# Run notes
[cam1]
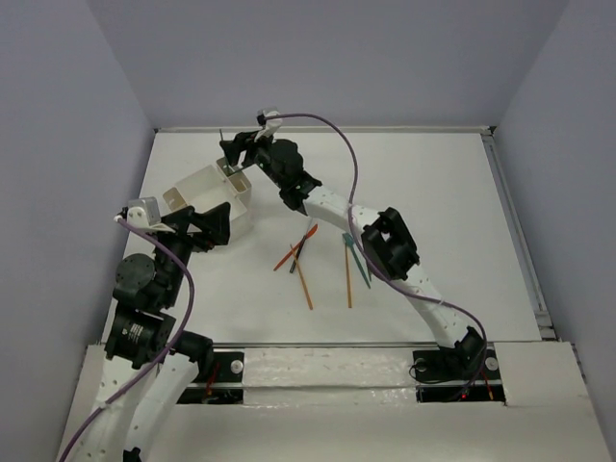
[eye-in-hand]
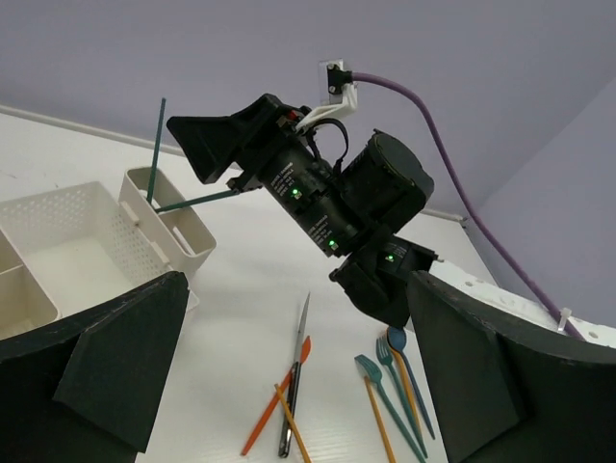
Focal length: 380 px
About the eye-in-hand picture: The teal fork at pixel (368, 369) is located 44.6 cm from the end effector's fingertips.
